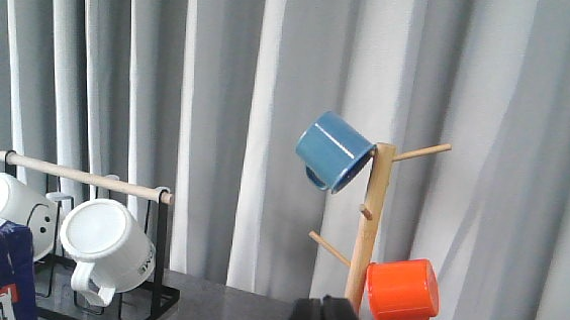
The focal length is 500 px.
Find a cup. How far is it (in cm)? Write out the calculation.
Pixel: (111, 248)
Edge pixels: (73, 208), (128, 290)
Apparent size = sqrt((128 - 73)^2 + (290 - 208)^2) = 99 px
Physical size ≈ 11.5 cm
Distance from the camera = focal length * physical size / apparent size = 500 * 11.5 / 99 = 58.1 cm
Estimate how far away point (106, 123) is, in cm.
77.4
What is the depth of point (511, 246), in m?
0.659
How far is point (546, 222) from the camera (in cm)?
66.2
